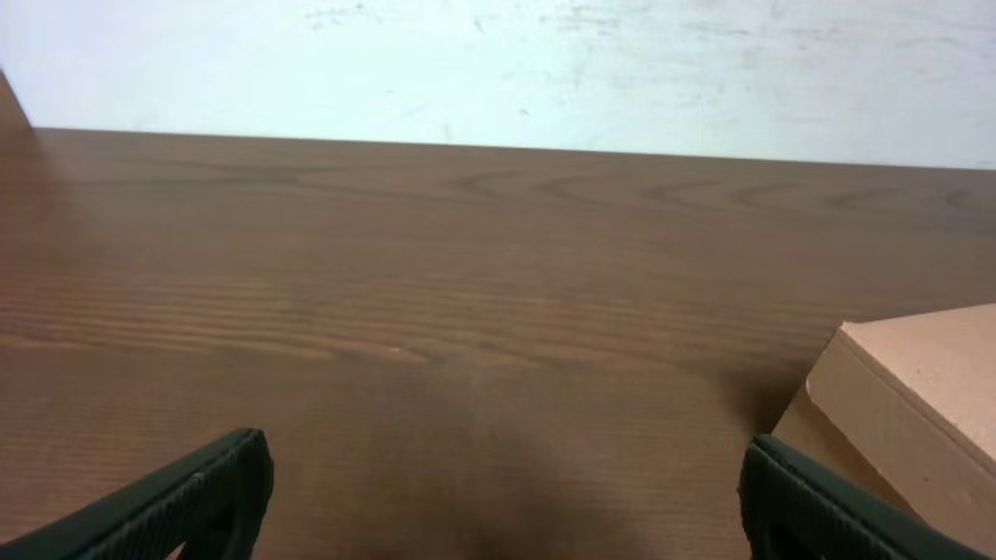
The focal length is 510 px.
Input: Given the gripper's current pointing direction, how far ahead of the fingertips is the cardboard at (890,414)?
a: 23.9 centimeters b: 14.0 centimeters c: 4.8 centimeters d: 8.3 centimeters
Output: d: 8.3 centimeters
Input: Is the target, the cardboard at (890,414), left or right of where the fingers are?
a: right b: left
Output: a: right
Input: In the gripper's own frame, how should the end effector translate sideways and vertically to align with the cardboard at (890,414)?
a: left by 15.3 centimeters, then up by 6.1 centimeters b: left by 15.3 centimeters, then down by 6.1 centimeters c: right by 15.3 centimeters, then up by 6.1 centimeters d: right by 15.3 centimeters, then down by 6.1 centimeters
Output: d: right by 15.3 centimeters, then down by 6.1 centimeters
